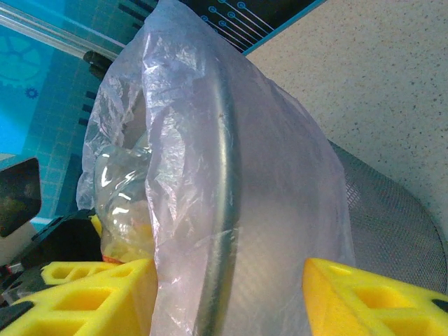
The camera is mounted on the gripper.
Quick one: fingertip distance to the translucent bag at pixel <245, 185> in metres?

0.031

